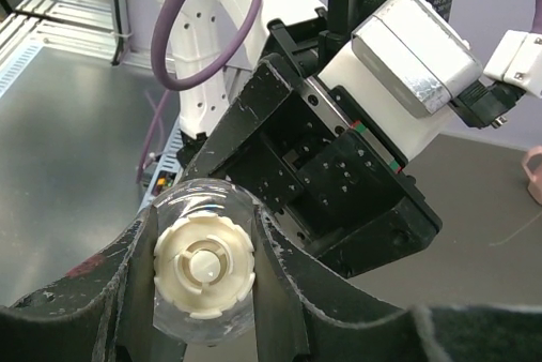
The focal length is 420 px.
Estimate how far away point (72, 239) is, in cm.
62.6
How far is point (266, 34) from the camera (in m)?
0.326
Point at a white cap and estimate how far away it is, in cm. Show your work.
Location: (204, 252)
Edge pixels: (167, 302), (241, 228)
Apparent size = √((241 - 167)² + (302 - 228)²) = 105 px
True size ≈ 3.1 cm
Depth = focal length × true size / apparent size = 420 × 3.1 / 105 = 12.4 cm
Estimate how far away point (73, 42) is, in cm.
91.7
